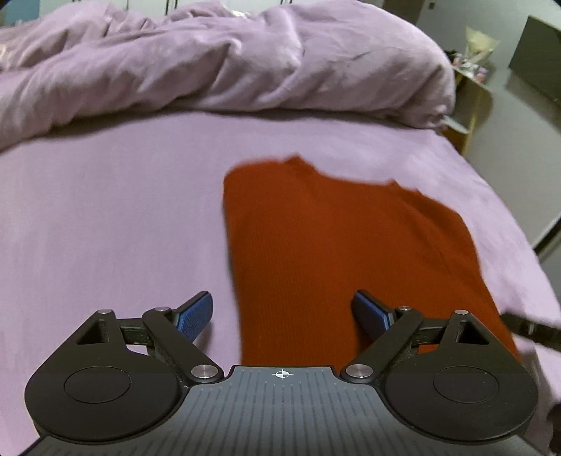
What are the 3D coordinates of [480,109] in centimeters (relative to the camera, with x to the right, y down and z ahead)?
(154.7, -93.9, 142.1)

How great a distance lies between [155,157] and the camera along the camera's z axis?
0.288m

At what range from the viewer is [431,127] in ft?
1.645

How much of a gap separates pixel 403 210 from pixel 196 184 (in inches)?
8.37

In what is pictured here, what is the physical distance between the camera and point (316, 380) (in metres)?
0.058

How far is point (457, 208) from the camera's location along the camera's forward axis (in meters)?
0.328

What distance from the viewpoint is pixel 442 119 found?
19.71 inches

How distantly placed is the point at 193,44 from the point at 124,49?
0.380 feet

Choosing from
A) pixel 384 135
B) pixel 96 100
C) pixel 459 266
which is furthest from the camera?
pixel 384 135

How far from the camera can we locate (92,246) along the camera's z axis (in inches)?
7.59

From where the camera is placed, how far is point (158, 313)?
3.65 inches

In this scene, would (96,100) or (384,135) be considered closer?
(96,100)

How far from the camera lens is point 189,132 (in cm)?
33.4

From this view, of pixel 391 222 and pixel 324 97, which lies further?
pixel 324 97

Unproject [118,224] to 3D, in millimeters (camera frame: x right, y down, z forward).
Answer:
(-154, -7, 215)

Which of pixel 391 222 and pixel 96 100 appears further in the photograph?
pixel 96 100

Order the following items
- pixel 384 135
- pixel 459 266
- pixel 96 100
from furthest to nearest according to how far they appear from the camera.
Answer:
pixel 384 135 > pixel 96 100 > pixel 459 266

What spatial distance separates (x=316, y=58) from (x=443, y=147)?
33.8 centimetres

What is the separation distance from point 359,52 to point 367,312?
0.433m

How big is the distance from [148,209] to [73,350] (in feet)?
0.648

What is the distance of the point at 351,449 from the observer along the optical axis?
0.036m

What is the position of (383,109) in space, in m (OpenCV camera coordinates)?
(0.213, -0.251, 0.473)

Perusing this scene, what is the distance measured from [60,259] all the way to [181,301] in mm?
129
